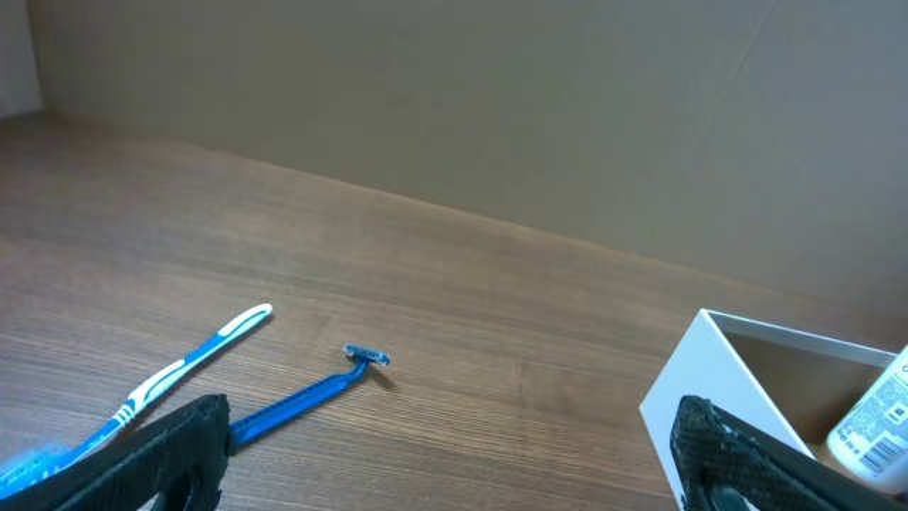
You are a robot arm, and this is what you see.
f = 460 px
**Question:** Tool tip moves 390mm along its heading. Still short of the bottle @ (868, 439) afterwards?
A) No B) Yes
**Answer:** A

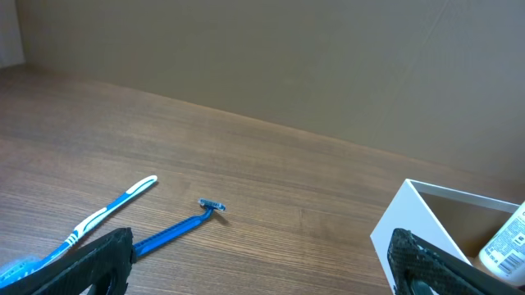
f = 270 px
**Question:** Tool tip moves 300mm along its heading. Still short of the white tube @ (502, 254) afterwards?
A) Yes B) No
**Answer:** B

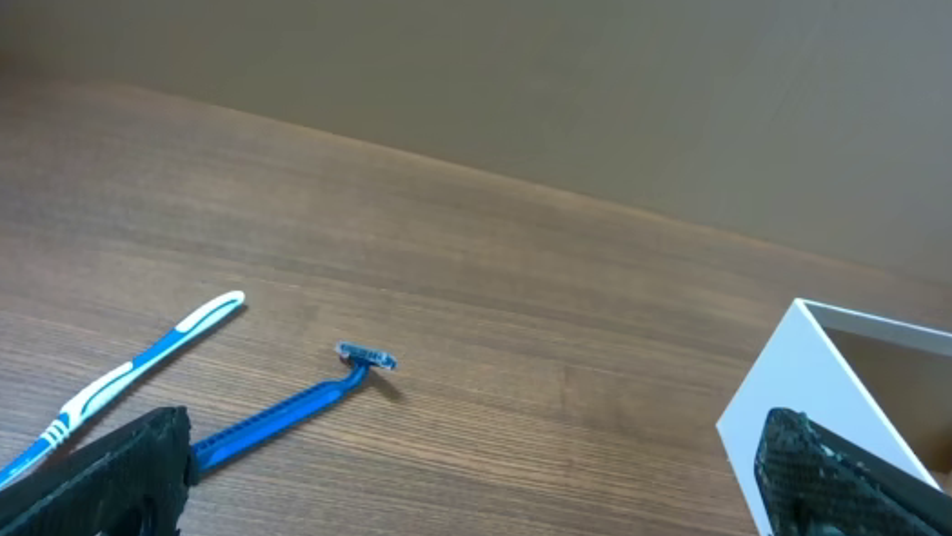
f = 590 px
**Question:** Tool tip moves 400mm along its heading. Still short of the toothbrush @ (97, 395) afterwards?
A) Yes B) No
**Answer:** B

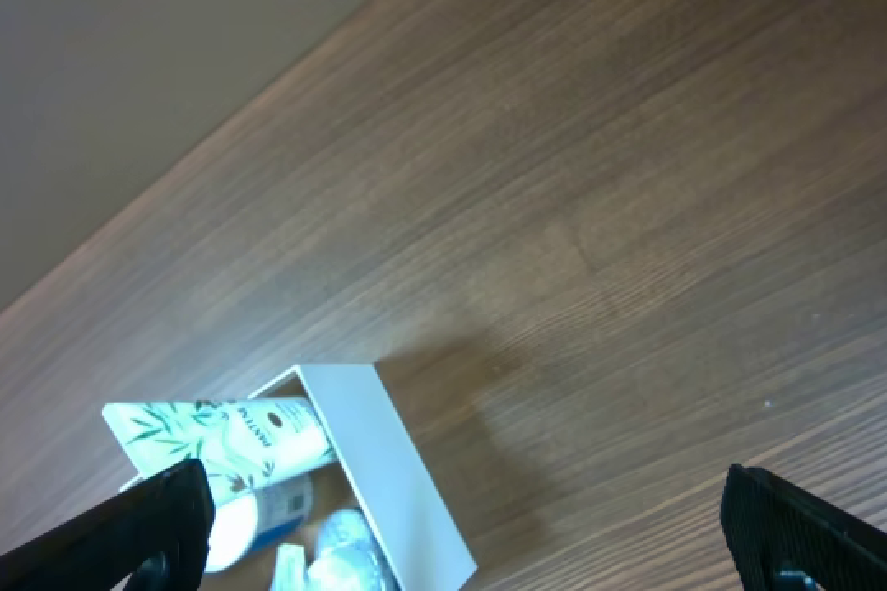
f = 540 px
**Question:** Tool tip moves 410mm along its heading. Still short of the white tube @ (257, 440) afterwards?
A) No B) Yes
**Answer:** A

